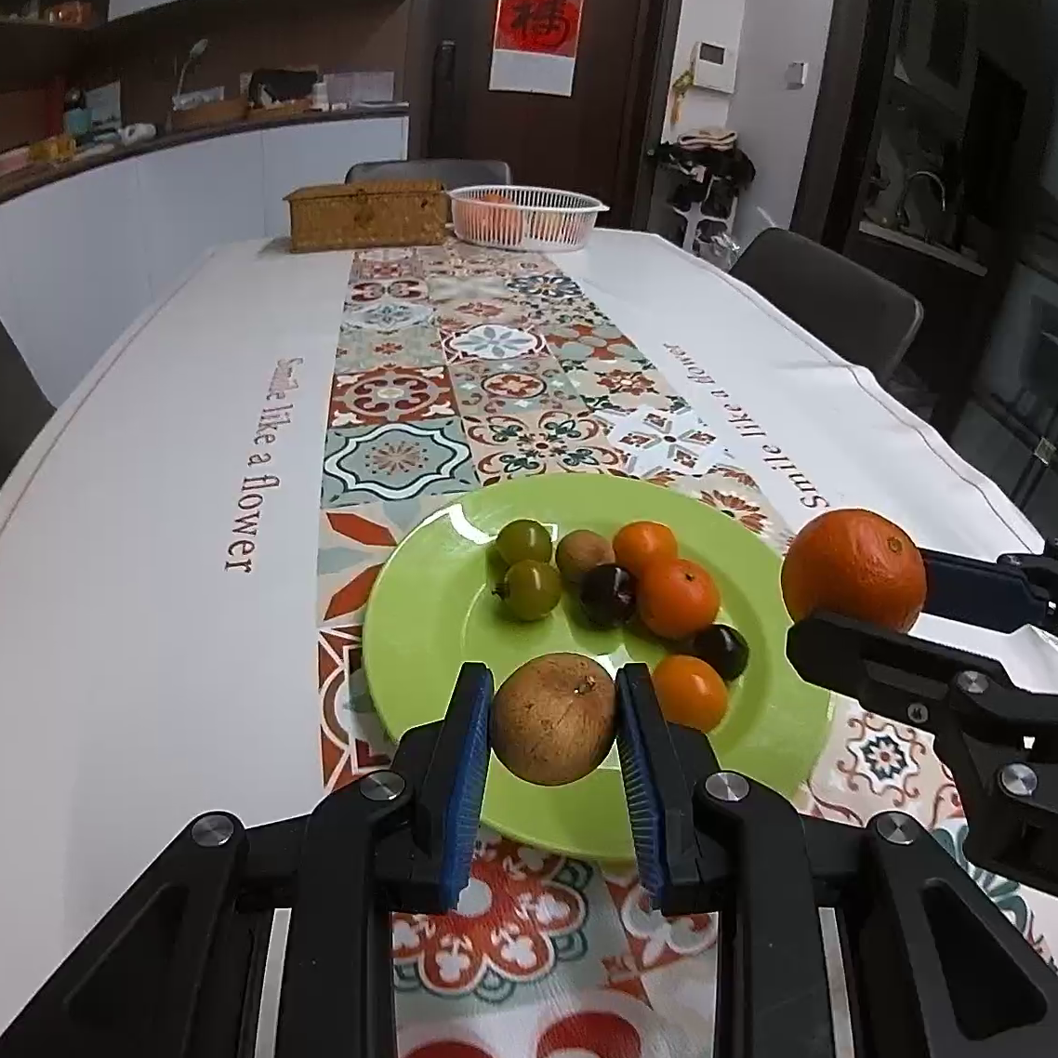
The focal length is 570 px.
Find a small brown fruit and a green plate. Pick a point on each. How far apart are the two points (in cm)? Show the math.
Small brown fruit: pixel (557, 706), depth: about 10.1 cm
Green plate: pixel (432, 617), depth: about 25.2 cm
Gap across the image: about 5.5 cm
Depth gap = 25.2 - 10.1 = 15.1 cm
Total distance = sqrt(gap across the image^2 + depth gap^2) = sqrt(5.5^2 + 15.1^2) = 16.1 cm
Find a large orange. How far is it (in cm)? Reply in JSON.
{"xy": [851, 562], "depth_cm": 12.0}
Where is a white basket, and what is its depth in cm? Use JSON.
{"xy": [490, 215], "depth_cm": 79.8}
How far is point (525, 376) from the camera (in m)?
0.473
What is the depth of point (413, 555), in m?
0.272
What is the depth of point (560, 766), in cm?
10.0
